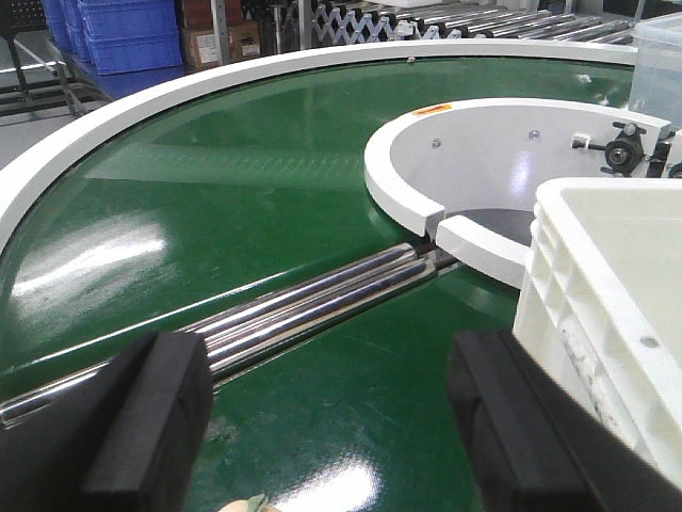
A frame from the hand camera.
**What's the depth of the spot at pixel (297, 164) in this frame in millimetres?**
about 897 millimeters

**What's the depth of the spot at pixel (360, 480) in this frame in millimetres?**
about 402 millimeters

**What's the depth of the spot at pixel (373, 320) in this frame in millimetres?**
about 556 millimeters

**What's the depth of the spot at pixel (120, 300) in this frame in millimetres?**
about 590 millimeters

**What's the depth of the spot at pixel (205, 59) in this frame in millimetres?**
about 2814 millimeters

**What's the depth of the spot at pixel (571, 204) in this frame in millimetres?**
about 324 millimeters

